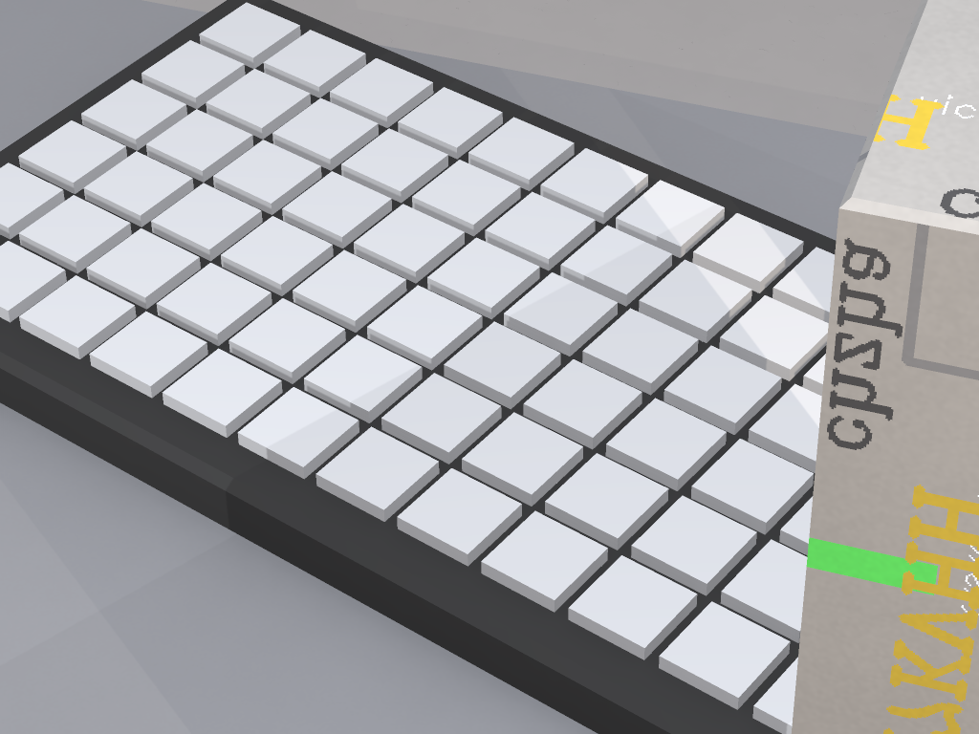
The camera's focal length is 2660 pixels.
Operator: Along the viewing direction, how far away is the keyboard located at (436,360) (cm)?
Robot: ~51.3 centimeters.
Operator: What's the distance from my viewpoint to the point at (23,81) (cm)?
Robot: ~61.3 centimeters.
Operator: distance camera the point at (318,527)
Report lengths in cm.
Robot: ~48.1 centimeters.
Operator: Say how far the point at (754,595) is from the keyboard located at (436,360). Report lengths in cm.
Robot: ~8.6 centimeters.
